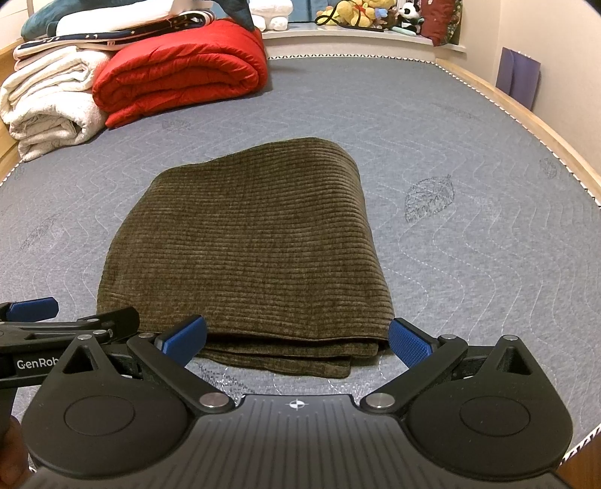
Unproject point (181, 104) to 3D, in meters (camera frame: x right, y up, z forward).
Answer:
(-0.386, 0.486, 0.763)

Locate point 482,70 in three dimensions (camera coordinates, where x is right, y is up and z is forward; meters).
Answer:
(1.013, 1.013, 1.057)

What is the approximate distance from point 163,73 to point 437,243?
847mm

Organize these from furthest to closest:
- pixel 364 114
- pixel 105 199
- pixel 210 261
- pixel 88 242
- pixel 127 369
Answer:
pixel 364 114 > pixel 105 199 > pixel 88 242 > pixel 210 261 > pixel 127 369

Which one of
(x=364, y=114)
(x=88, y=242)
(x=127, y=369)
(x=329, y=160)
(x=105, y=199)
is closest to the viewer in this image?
(x=127, y=369)

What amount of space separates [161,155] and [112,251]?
369 millimetres

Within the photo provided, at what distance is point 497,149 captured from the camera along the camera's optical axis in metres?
0.533

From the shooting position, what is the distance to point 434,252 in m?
0.349

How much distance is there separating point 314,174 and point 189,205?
0.528 ft

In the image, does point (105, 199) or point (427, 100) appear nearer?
point (105, 199)

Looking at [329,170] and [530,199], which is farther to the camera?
[530,199]

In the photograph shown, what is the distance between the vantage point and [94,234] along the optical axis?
1.357 ft

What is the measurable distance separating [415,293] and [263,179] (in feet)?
0.765

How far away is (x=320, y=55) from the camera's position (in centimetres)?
111.2

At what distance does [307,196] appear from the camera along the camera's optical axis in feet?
1.052

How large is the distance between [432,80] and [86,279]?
49.53 inches

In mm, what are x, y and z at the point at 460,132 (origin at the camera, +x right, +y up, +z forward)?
(408, 308, 581)

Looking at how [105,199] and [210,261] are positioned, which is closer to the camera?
[210,261]

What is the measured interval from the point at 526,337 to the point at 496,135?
60.5 centimetres

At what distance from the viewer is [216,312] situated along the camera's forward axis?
0.245 meters

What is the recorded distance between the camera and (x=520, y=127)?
0.644 metres

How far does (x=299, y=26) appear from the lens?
1153 mm

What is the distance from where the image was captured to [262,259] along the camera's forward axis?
286 mm
